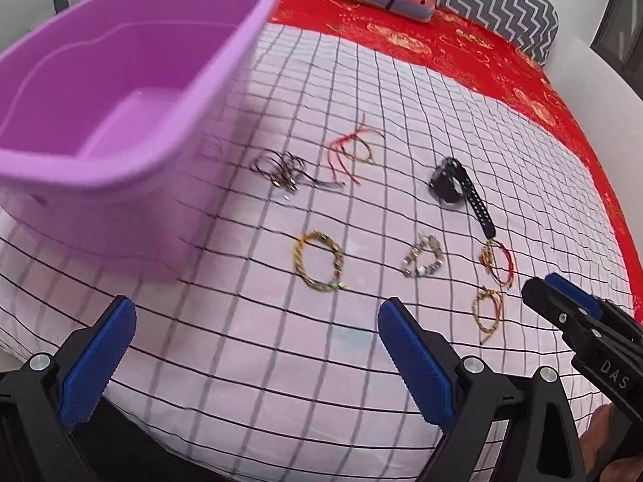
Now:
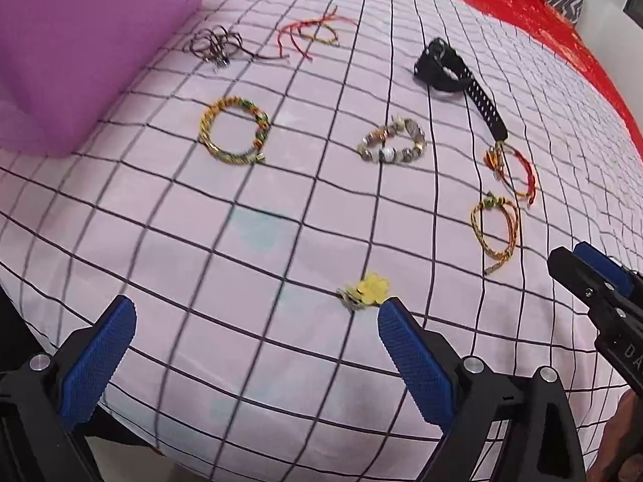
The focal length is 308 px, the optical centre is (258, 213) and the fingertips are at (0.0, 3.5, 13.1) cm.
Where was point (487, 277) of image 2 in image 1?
[482, 346]
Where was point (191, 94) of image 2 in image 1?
[276, 225]
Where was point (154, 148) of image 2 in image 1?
[262, 281]
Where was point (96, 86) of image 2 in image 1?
[190, 212]
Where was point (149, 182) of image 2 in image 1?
[267, 313]
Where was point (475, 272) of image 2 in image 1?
[475, 344]
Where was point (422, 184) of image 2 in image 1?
[442, 290]
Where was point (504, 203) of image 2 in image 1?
[492, 293]
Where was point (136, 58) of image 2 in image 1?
[212, 177]
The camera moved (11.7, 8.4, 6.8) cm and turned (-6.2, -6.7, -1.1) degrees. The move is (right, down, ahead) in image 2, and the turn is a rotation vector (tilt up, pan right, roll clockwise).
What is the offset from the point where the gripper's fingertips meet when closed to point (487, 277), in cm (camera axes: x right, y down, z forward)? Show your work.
In image 1: (482, 346)
Lens distortion: too large to triangulate
Depth by eye ≈ 17.6 cm
Right of the camera ≈ 16.9 cm
Down from the camera ≈ 4.7 cm
Offset = (right, down, depth) - fingertips = (16.9, 4.7, 17.6) - (0.0, 3.5, 13.1) = (16.9, 1.2, 4.5) cm
Between the fingers? no
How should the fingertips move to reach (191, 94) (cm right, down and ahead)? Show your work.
In image 1: (276, 225)
Lens distortion: small
With the camera's turn undone = (276, 225) rotated by (6.2, 6.7, 1.1) degrees = (313, 192)
Shift in x = 313 - 191 = 122 px
Pixels from centre = 313 - 258 = 55 px
Depth = (focal length · move right - pixels from centre · move ahead) / shift = (308 · 11.7 - 55 · 6.8) / 122 = (3603.6 - 374) / 122 = 3229.6 / 122 = 26.5 cm
Right of the camera ≈ -6.2 cm
Down from the camera ≈ -11.1 cm
Offset = (right, down, depth) - fingertips = (-6.2, -11.1, 26.5) - (0.0, 3.5, 13.1) = (-6.2, -14.6, 13.4) cm
Between the fingers? no
